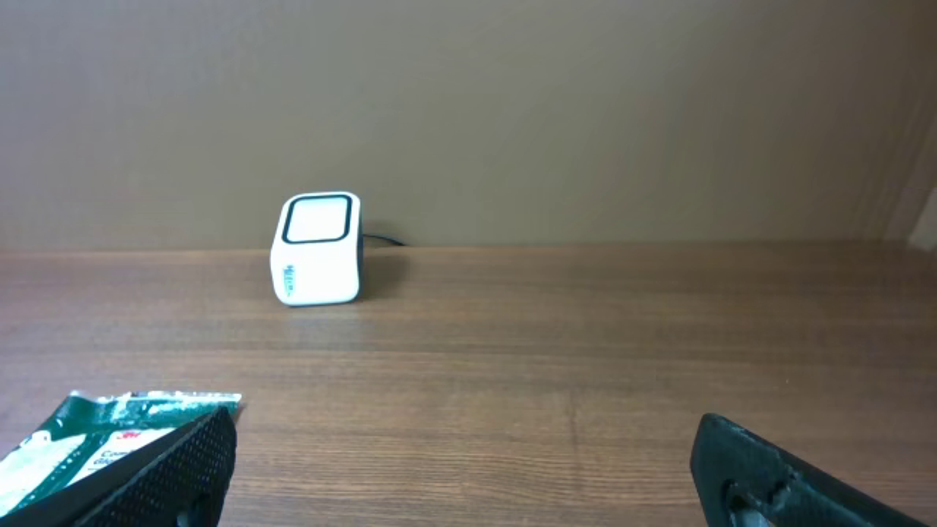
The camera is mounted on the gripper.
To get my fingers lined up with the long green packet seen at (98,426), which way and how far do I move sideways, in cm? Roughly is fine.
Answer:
27 left
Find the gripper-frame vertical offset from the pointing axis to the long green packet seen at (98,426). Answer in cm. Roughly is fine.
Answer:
19 down
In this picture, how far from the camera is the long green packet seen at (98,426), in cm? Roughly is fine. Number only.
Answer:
35
